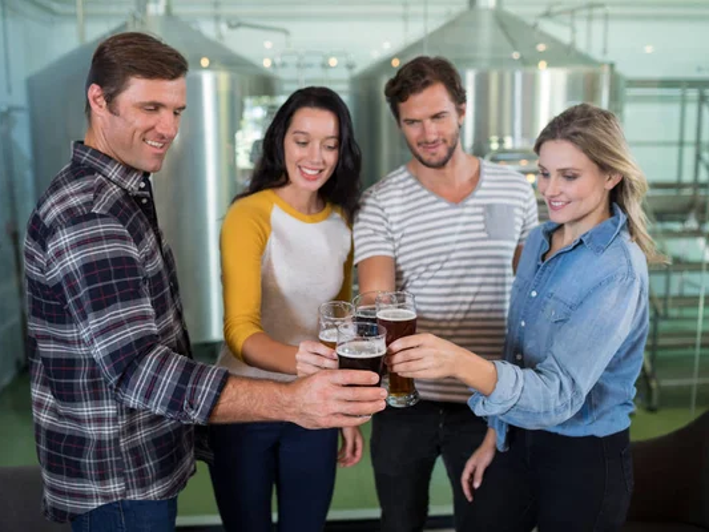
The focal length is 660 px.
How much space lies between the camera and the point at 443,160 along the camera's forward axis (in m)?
1.91

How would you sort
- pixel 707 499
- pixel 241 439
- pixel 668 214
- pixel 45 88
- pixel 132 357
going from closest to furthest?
pixel 132 357, pixel 241 439, pixel 707 499, pixel 45 88, pixel 668 214

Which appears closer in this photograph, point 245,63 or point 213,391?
point 213,391

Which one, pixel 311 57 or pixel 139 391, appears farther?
pixel 311 57

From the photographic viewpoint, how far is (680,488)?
238cm

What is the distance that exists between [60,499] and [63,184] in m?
0.69

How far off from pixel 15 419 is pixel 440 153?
2661 mm

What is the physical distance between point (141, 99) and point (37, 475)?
5.01 ft

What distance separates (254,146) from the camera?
3.49 m

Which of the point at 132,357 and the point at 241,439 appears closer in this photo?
the point at 132,357

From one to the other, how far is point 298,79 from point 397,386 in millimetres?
2655

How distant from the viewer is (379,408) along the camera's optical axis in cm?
126

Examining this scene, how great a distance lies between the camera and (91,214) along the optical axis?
1.28 m

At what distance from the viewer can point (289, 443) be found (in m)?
1.84

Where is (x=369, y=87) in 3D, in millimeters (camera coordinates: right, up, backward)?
(81, 1000, -3705)

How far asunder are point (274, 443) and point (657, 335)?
3269 millimetres

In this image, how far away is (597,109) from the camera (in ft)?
5.03

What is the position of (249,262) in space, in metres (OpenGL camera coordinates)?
(-0.28, 0.01, -1.77)

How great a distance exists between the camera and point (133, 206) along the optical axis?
1414 millimetres

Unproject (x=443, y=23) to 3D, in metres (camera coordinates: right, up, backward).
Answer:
(0.50, 1.37, -3.76)

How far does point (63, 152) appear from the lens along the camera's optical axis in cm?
329

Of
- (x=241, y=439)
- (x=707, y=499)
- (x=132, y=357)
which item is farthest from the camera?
(x=707, y=499)

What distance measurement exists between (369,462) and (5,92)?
8.60 feet
